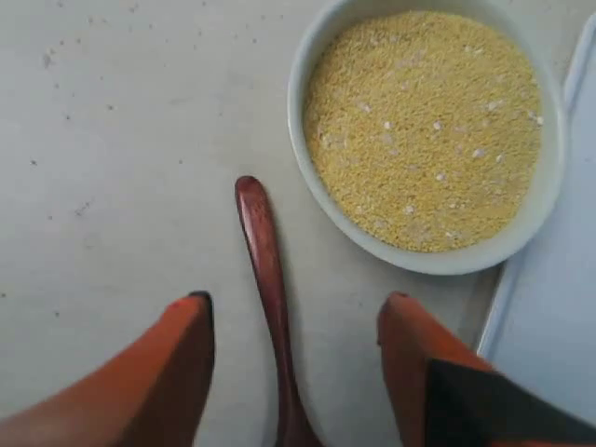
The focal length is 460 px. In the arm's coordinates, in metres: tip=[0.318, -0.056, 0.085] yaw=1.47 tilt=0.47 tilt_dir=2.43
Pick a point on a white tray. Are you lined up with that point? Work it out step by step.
White tray: at (538, 337)
Spot straight below the gripper: (243, 277)
Error right in the picture ≈ 0.155 m
Error up in the picture ≈ -0.036 m
Picture right, in the arm's axes = (cos(yaw), sin(yaw)) = (cos(1.47), sin(1.47)) = (0.101, 0.995)
Picture up, in the arm's axes = (-sin(yaw), cos(yaw)) = (-0.995, 0.101)
Move = error right × picture right + error up × picture up = 0.155 × (0.101, 0.995) + (-0.036) × (-0.995, 0.101) = (0.051, 0.151) m
Goal = tip + move = (0.318, -0.056) + (0.051, 0.151) = (0.369, 0.095) m
Distance to move = √(0.051² + 0.151²) = 0.159 m
Lined up (within 0.02 m)? 0.159 ≥ 0.02, so no
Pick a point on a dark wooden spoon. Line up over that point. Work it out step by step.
Dark wooden spoon: at (294, 430)
Spot straight below the gripper: (243, 277)
Error right in the picture ≈ 0.021 m
Error up in the picture ≈ -0.065 m
Picture right, in the arm's axes = (cos(yaw), sin(yaw)) = (cos(1.47), sin(1.47)) = (0.101, 0.995)
Picture up, in the arm's axes = (-sin(yaw), cos(yaw)) = (-0.995, 0.101)
Move = error right × picture right + error up × picture up = 0.021 × (0.101, 0.995) + (-0.065) × (-0.995, 0.101) = (0.067, 0.014) m
Goal = tip + move = (0.318, -0.056) + (0.067, 0.014) = (0.385, -0.042) m
Distance to move = √(0.067² + 0.014²) = 0.068 m
Lined up already (within 0.02 m)? 0.068 ≥ 0.02, so no
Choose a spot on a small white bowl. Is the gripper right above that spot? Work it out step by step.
Small white bowl: at (479, 256)
Spot straight below the gripper: (243, 277)
Error right in the picture ≈ 0.083 m
Error up in the picture ≈ 0.012 m
Picture right, in the arm's axes = (cos(yaw), sin(yaw)) = (cos(1.47), sin(1.47)) = (0.101, 0.995)
Picture up, in the arm's axes = (-sin(yaw), cos(yaw)) = (-0.995, 0.101)
Move = error right × picture right + error up × picture up = 0.083 × (0.101, 0.995) + 0.012 × (-0.995, 0.101) = (-0.004, 0.084) m
Goal = tip + move = (0.318, -0.056) + (-0.004, 0.084) = (0.314, 0.028) m
Distance to move = √((-0.004)² + 0.084²) = 0.084 m
Lined up (within 0.02 m)? 0.084 ≥ 0.02, so no
